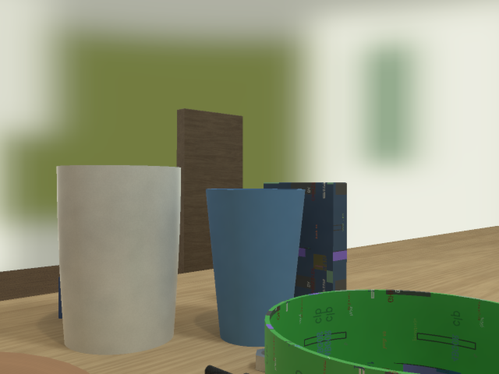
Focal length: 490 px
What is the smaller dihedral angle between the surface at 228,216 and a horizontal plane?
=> approximately 84 degrees
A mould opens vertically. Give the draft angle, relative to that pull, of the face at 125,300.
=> approximately 3 degrees
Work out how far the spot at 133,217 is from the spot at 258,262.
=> approximately 82 mm
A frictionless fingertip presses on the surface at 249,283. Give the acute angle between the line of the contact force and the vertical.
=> approximately 84 degrees
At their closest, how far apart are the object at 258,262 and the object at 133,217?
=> approximately 17 mm
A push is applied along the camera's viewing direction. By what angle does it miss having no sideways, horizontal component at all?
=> approximately 90 degrees
